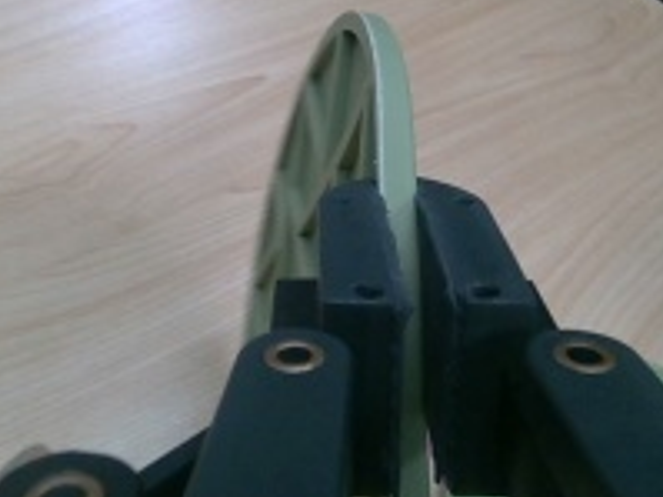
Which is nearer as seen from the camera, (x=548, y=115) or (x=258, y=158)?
(x=258, y=158)

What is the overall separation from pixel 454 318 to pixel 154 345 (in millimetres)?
189

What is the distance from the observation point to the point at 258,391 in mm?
69

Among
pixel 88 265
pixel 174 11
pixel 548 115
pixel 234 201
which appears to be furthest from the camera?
pixel 548 115

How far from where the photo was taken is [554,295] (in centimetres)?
31.7

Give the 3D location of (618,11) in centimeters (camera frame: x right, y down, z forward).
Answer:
(19.4, -16.0, 48.0)

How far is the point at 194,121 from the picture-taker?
1.043 feet

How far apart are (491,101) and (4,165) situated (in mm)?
244

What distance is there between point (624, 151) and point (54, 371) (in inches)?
12.12

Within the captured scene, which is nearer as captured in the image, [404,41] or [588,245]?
[588,245]

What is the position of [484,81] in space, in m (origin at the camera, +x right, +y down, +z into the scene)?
(0.084, -0.092, 0.394)

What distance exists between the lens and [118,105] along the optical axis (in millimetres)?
311

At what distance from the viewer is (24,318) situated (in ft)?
0.80

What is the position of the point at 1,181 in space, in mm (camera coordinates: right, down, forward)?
(-127, -26, 273)

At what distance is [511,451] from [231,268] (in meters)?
0.21

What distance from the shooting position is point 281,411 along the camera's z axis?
6.6 centimetres

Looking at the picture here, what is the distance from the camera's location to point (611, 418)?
2.53 inches

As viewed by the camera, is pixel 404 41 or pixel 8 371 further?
pixel 404 41

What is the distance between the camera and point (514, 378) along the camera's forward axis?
3.07 inches

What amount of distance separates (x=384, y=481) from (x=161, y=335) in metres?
0.18

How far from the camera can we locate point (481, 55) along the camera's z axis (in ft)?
1.34

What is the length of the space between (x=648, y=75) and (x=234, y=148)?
27.8cm

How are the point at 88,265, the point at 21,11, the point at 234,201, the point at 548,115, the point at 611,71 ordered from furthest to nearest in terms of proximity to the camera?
the point at 611,71, the point at 548,115, the point at 21,11, the point at 234,201, the point at 88,265
